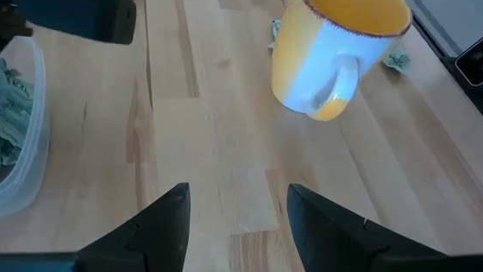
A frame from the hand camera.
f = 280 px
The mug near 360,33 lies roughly 5.6 inches from the fingertips.
